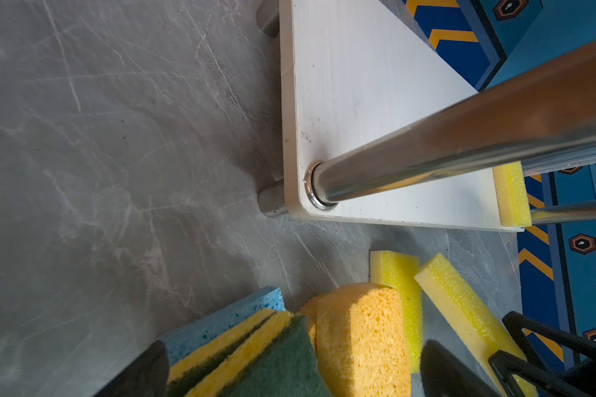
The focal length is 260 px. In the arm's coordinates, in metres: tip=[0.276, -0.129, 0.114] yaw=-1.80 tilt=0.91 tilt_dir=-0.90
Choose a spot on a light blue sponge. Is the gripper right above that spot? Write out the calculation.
Light blue sponge: pixel (192, 335)
Going straight down, the gripper lands at: (213, 324)
Error right in the image ≈ -0.011 m
Error up in the image ≈ -0.004 m
Image right, in the arm's axes = (cos(yaw), sin(yaw)) = (cos(-1.80), sin(-1.80)) = (-0.227, -0.974)
Image up, in the arm's axes = (-sin(yaw), cos(yaw)) = (0.974, -0.227)
Move = error right × image right + error up × image up = -0.011 × (-0.227, -0.974) + (-0.004) × (0.974, -0.227) = (-0.001, 0.012) m
Goal = tip + move = (0.276, -0.129) + (-0.001, 0.012) = (0.275, -0.117) m
Length of the move = √((-0.001)² + 0.012²) = 0.012 m
Lined up (within 0.02 m)? 0.012 < 0.02, so yes
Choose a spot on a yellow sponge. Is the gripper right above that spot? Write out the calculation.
Yellow sponge: pixel (395, 267)
Going straight down, the gripper lands at: (213, 324)
Error right in the image ≈ 0.195 m
Error up in the image ≈ 0.028 m
Image right, in the arm's axes = (cos(yaw), sin(yaw)) = (cos(-1.80), sin(-1.80)) = (-0.227, -0.974)
Image up, in the arm's axes = (-sin(yaw), cos(yaw)) = (0.974, -0.227)
Move = error right × image right + error up × image up = 0.195 × (-0.227, -0.974) + 0.028 × (0.974, -0.227) = (-0.017, -0.196) m
Goal = tip + move = (0.276, -0.129) + (-0.017, -0.196) = (0.259, -0.325) m
Length of the move = √((-0.017)² + (-0.196)²) = 0.197 m
Lined up (within 0.02 m)? 0.197 ≥ 0.02, so no
